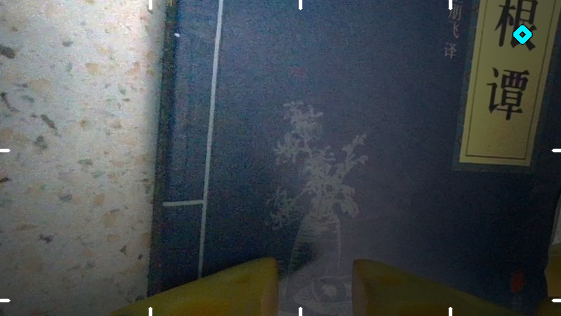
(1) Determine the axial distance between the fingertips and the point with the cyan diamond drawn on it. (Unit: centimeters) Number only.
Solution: 5.3
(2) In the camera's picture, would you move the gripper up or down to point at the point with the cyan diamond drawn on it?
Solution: up
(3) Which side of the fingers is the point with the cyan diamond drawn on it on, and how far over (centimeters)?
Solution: right: 6.5
